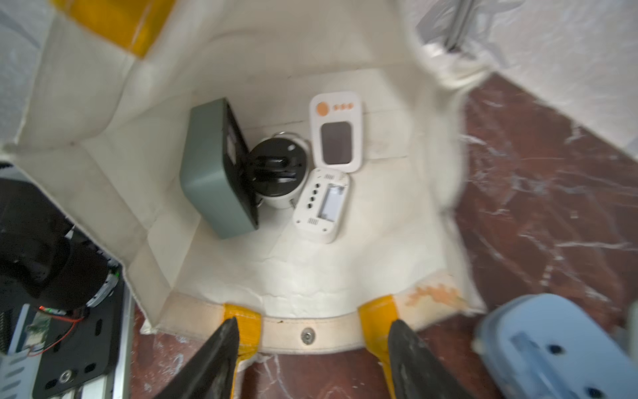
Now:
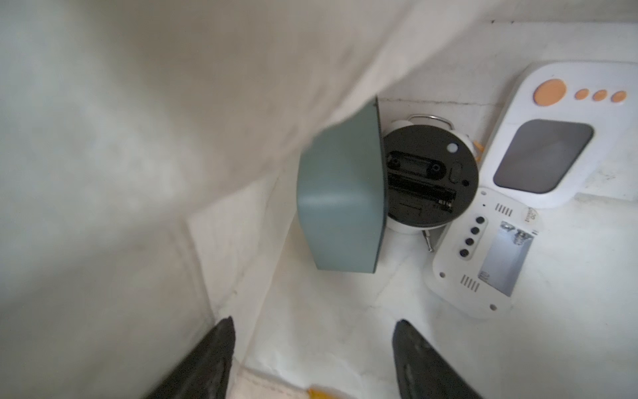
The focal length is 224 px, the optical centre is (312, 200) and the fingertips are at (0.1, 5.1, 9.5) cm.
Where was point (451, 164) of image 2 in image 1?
[291, 156]
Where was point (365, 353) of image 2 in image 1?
[263, 284]
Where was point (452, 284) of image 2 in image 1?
[303, 225]
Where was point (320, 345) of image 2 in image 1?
[230, 281]
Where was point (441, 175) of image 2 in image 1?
[286, 164]
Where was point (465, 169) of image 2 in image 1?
[298, 158]
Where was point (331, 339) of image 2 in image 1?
[237, 277]
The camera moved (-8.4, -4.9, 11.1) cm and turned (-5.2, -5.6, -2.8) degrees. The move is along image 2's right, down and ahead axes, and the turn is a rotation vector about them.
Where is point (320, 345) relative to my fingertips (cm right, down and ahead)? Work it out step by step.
Match in image 1: (230, 281)
Lens distortion: small
Corrected for the turn = (230, 281) rotated by (5.2, 5.6, 2.8) degrees = (253, 253)
Shift in y = 253 - 345 = -92 px
Pixels from centre = 253 - 200 = 53 px
Depth = (focal length · move down - pixels from centre · move ahead) / shift = (224 · (-4.9) - 53 · 11.1) / (-92) = (-1097.6 - 588.3) / (-92) = -1685.9 / (-92) = 18.3 cm
Right of the camera ≈ 0.7 cm
Down from the camera ≈ 11.0 cm
Offset = (right, down, depth) - fingertips = (0.7, 11.0, 18.3) - (0.1, 5.1, 9.5) = (0.6, 5.9, 8.8) cm
Is that point where the fingertips would close? no
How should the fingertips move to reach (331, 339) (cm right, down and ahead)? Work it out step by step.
Match in image 1: (237, 277)
Lens distortion: small
Corrected for the turn = (237, 277) rotated by (5.2, 5.6, 2.8) degrees = (259, 250)
Shift in y = 250 - 339 = -89 px
Pixels from centre = 250 - 200 = 50 px
Depth = (focal length · move down - pixels from centre · move ahead) / shift = (224 · (-4.9) - 50 · 11.1) / (-89) = (-1097.6 - 555) / (-89) = -1652.6 / (-89) = 18.6 cm
Right of the camera ≈ 1.6 cm
Down from the camera ≈ 10.7 cm
Offset = (right, down, depth) - fingertips = (1.6, 10.7, 18.6) - (0.1, 5.1, 9.5) = (1.5, 5.6, 9.1) cm
Is that point where the fingertips would close? no
